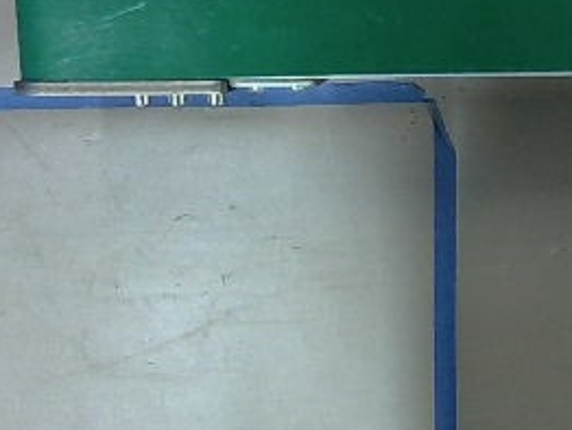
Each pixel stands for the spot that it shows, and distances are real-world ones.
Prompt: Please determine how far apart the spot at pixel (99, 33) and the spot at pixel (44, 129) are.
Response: I get 9.5 cm.

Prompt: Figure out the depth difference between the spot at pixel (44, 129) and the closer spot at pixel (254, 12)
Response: I'd say 8.9 cm.

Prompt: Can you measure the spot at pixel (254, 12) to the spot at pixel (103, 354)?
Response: 19.0 cm or so.

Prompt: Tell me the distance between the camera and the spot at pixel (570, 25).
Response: Somewhere near 36.7 cm.

